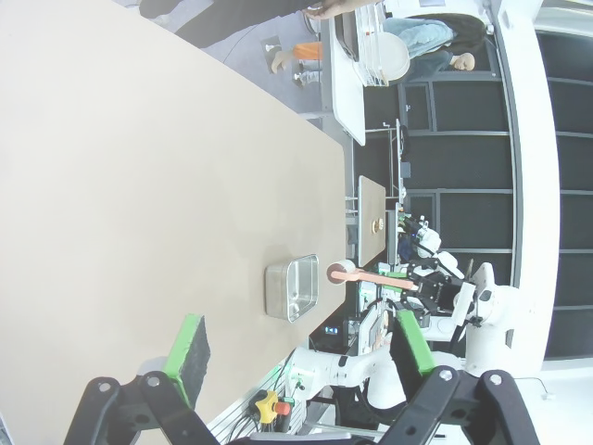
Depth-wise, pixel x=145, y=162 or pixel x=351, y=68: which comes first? pixel x=145, y=162
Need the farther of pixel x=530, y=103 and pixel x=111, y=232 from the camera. pixel x=530, y=103
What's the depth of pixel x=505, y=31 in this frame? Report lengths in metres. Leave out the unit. 3.52
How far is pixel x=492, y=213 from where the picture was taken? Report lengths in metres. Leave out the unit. 4.03
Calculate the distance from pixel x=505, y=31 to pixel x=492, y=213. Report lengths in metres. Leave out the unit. 2.66
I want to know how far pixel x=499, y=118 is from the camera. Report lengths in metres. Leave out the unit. 3.92
